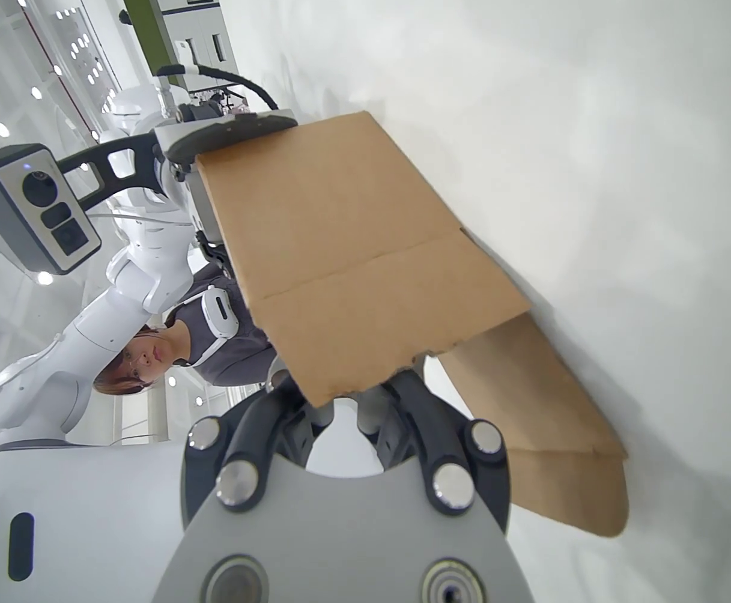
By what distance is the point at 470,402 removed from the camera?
154 mm

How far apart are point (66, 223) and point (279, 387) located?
168 millimetres

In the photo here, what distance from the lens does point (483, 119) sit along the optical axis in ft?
0.247

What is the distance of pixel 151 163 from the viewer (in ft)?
0.616

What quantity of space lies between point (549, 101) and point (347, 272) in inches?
2.69

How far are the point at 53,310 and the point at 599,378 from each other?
257.50 inches

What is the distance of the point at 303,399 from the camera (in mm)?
83

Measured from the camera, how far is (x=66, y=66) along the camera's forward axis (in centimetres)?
435.6

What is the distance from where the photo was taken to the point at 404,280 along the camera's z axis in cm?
9.4

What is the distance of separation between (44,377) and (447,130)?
0.642 meters

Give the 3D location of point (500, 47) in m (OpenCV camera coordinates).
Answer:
(0.032, -0.060, 0.062)

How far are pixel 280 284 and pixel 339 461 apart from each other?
42.0cm

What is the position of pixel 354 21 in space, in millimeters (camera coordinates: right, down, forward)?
(-5, -119, 109)

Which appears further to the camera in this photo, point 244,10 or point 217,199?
point 244,10

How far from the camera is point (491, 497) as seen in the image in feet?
0.197

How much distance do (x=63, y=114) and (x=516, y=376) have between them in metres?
8.553

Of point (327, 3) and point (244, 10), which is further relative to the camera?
point (244, 10)

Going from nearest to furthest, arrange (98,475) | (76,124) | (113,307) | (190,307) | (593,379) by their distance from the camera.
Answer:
(593,379)
(98,475)
(113,307)
(190,307)
(76,124)

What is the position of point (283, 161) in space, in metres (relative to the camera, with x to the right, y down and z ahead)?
(-0.035, -0.058, 0.114)

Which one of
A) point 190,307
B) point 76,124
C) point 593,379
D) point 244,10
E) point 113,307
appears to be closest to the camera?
point 593,379

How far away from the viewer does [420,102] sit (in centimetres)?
9.6

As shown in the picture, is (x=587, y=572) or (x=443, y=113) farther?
(x=587, y=572)

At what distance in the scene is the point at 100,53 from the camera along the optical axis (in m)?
4.399
